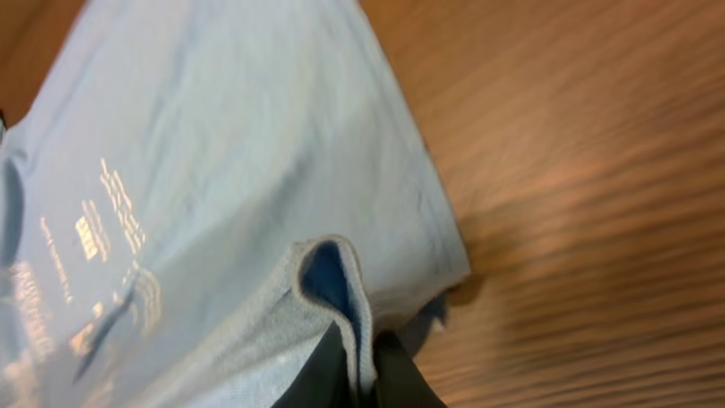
How far into the scene is the surface at (186, 317), counting from the camera?
26.9 centimetres
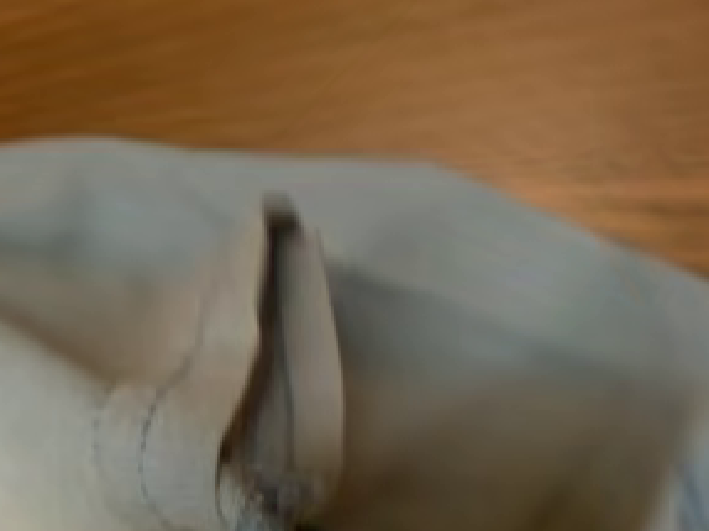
How far into the scene is the surface at (53, 230), counting from the camera?
24.5 centimetres
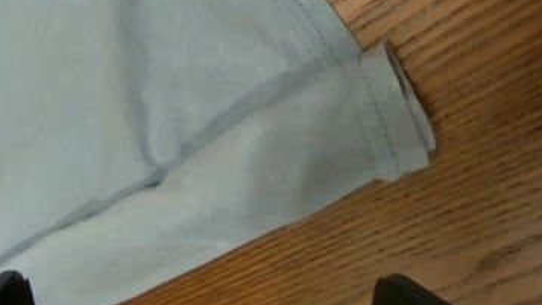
How far into the scene is the surface at (366, 38), counting from the camera?
17.2 centimetres
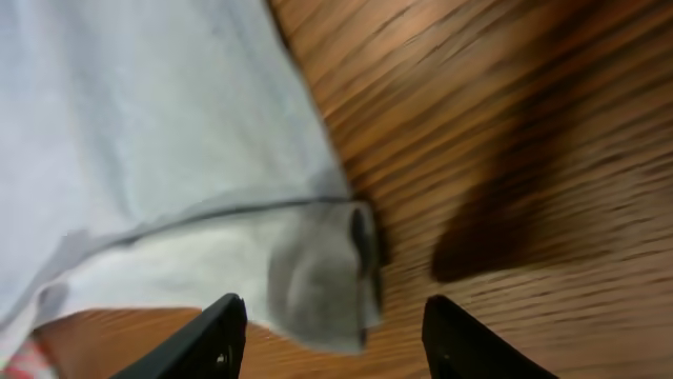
How far into the scene is the surface at (77, 92), counting from the camera?
12.7 centimetres
